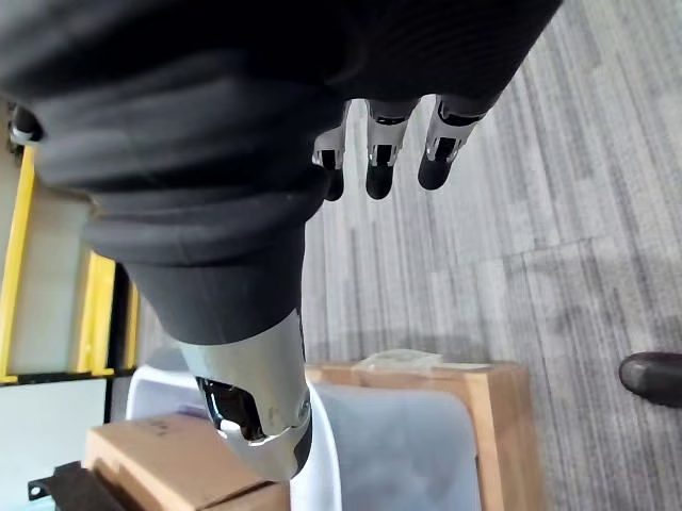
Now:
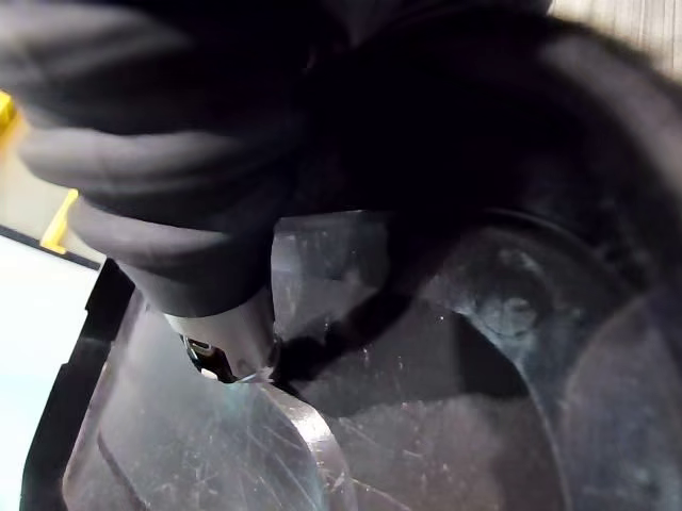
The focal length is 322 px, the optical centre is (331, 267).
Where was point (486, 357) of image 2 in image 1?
out of view
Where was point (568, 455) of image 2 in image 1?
out of view
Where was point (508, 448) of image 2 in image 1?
out of view
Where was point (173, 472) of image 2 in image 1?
out of view
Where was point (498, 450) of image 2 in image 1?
out of view
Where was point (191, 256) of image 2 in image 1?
on the gripper
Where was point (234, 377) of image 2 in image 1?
on the gripper
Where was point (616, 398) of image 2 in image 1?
out of view
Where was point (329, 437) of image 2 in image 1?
out of view
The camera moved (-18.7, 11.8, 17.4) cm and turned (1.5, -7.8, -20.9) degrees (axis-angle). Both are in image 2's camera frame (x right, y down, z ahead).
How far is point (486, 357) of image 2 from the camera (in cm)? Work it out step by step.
Match in image 1: out of view, so can't triangulate
Depth by eye ≈ 7.0 cm
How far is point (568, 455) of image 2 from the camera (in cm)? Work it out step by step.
Match in image 1: out of view, so can't triangulate
Depth by eye ≈ 5.7 cm
